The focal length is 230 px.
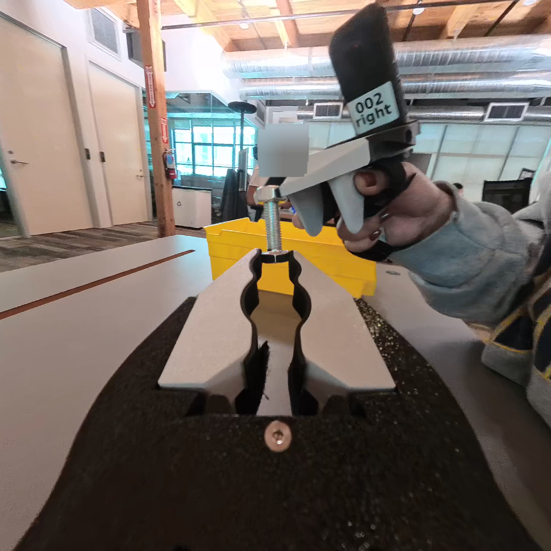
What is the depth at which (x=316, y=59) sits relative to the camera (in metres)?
3.766

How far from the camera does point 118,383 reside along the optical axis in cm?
6.4

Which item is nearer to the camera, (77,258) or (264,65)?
(77,258)

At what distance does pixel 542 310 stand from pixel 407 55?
498.9 centimetres

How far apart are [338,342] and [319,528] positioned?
0.146 ft

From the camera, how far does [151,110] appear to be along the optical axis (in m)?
3.040

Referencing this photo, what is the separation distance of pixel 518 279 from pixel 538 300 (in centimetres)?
2.7

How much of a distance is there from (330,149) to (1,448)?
0.925 feet

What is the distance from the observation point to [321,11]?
348.9cm

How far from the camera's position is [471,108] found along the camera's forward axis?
15.885 ft

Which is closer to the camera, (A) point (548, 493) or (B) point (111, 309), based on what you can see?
(A) point (548, 493)

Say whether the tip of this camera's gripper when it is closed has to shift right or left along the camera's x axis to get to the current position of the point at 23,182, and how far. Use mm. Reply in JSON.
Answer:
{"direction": "left", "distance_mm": 3170}

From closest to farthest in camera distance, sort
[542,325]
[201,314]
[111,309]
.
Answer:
[201,314] < [542,325] < [111,309]

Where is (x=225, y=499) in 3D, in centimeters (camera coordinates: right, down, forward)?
(-0.9, 4.0, 4.1)

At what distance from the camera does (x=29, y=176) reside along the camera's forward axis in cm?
295.5

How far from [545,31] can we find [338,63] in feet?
19.636

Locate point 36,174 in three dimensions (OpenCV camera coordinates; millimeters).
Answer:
(-3115, -1320, 3007)

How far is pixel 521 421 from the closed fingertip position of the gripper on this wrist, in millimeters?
264

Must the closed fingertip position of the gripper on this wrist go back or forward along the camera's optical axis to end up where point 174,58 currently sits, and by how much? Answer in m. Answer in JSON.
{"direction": "forward", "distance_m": 3.860}

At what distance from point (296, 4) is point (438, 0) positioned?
1.939 meters

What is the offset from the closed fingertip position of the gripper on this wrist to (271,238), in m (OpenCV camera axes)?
(-0.003, -0.007, -0.016)

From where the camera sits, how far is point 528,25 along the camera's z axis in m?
3.422

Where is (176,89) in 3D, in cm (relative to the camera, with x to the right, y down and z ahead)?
(-177.5, -334.7, 415.1)

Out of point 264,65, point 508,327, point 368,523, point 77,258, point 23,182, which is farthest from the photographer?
point 264,65

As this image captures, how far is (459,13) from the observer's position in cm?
309.3

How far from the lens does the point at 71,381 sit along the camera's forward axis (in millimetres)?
203

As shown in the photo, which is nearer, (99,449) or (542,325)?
(99,449)
